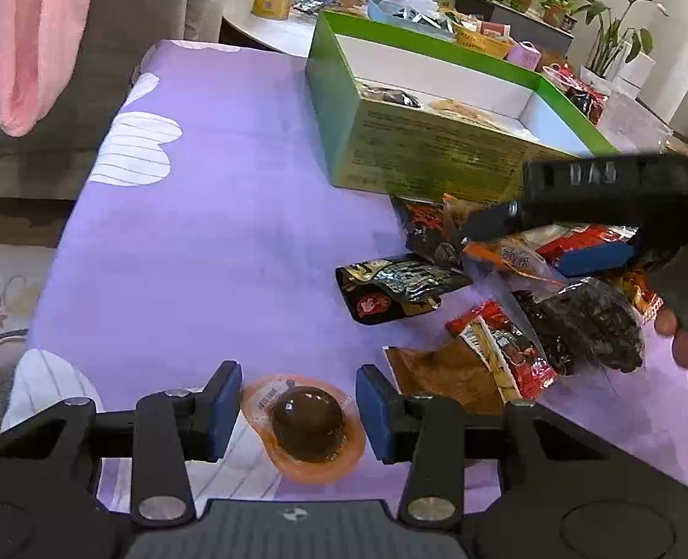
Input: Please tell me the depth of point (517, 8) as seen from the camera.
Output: Looks like 2.279 metres.
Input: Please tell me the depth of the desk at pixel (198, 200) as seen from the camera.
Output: Looks like 0.262 metres.
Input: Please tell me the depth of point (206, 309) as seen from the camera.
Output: Looks like 0.213 metres.
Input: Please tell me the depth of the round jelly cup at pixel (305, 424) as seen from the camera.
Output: Looks like 0.137 metres.
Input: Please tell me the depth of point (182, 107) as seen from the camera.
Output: Looks like 0.327 metres.
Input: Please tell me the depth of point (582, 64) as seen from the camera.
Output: Looks like 2.699 metres.
